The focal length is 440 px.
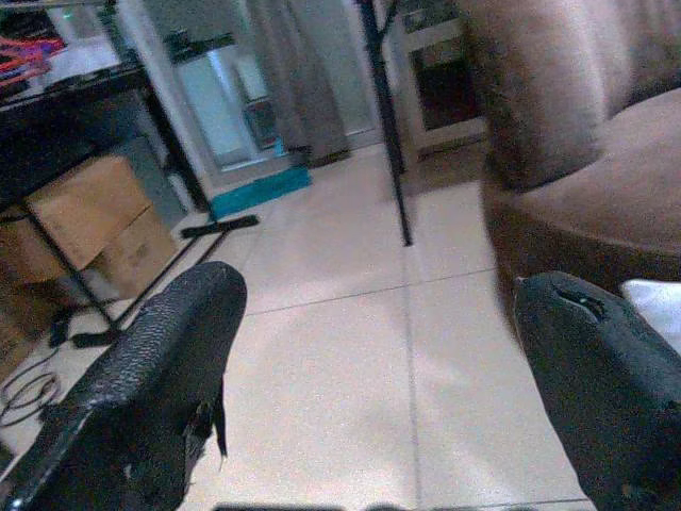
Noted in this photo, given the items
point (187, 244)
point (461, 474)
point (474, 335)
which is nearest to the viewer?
point (461, 474)

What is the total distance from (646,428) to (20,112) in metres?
1.40

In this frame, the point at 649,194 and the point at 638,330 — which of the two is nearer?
the point at 638,330

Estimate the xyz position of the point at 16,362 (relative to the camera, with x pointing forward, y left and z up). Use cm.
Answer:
(126.7, 97.2, -31.3)

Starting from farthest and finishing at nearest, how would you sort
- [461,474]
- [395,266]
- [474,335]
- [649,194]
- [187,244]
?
[187,244] → [395,266] → [474,335] → [461,474] → [649,194]

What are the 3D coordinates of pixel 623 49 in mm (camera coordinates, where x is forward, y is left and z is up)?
(665, -428, 320)

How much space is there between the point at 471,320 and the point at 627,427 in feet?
2.90

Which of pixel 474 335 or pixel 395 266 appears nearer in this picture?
pixel 474 335

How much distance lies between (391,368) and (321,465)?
9.00 inches

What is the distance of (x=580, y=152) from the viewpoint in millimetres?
556

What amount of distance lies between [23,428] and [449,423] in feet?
3.23

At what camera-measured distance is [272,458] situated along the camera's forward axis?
768 millimetres

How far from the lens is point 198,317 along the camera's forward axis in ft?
0.23

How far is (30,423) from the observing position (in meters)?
1.03

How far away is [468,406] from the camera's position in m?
0.75

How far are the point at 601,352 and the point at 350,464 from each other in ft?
2.40

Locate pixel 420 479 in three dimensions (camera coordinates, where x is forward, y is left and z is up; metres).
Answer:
(0.669, -0.116, -0.346)

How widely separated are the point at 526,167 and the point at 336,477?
56.0 centimetres

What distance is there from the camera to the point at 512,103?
20.89 inches

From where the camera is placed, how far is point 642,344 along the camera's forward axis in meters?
0.07

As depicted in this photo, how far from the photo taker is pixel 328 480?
0.71 metres

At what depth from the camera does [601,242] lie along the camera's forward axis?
0.48 meters

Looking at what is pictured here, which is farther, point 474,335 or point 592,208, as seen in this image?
point 474,335
